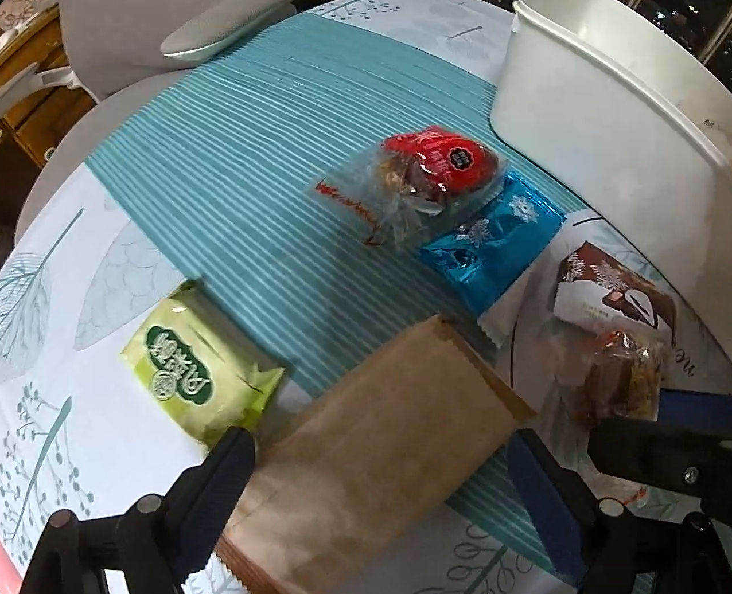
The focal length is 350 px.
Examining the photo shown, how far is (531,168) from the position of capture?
18.2 centimetres

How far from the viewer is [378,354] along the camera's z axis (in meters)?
0.13

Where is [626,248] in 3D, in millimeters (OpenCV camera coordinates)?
(151, -34, 166)

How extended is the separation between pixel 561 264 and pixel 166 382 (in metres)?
0.18

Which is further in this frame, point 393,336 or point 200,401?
point 393,336

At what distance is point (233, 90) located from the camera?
203 millimetres

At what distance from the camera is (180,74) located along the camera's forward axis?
0.705 feet

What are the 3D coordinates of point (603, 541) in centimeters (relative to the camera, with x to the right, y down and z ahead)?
(5.3, 5.2, 5.1)

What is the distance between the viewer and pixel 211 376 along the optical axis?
0.12 meters

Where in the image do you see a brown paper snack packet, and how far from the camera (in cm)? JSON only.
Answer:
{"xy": [374, 454], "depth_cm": 11.2}

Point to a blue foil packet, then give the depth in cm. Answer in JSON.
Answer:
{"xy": [494, 242], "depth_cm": 13.9}

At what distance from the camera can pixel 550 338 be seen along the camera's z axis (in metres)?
0.14

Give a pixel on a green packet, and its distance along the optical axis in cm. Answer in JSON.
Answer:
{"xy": [202, 368], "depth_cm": 11.8}

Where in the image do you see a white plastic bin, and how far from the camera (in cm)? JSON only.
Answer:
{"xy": [638, 122], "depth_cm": 10.8}

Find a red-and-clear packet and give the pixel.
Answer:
[425,174]

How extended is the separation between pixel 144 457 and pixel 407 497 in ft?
0.37

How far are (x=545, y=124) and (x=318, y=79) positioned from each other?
0.15 m

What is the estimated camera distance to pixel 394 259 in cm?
15.5

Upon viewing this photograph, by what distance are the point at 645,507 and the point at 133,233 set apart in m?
0.30

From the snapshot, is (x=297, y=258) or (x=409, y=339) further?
(x=297, y=258)

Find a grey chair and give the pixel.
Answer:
(230, 24)

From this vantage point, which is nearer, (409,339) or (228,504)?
(228,504)

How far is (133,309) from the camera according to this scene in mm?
144
